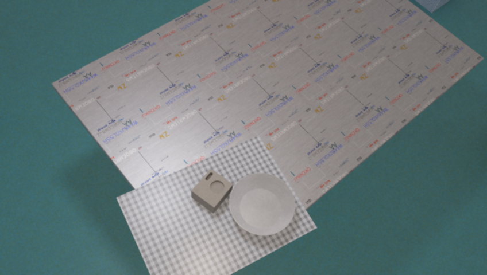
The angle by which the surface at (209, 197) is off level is 0 degrees.
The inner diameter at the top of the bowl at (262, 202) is 6.7 inches.
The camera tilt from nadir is 30 degrees.
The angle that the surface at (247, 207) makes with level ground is 0 degrees.
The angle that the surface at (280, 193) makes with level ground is 50 degrees.
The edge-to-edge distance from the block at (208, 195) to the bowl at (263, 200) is 0.2 inches.
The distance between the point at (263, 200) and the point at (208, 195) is 6.1 inches.
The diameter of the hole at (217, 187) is 1.5 inches.
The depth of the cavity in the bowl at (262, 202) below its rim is 1.5 inches.
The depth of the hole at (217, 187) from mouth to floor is 0.3 inches.
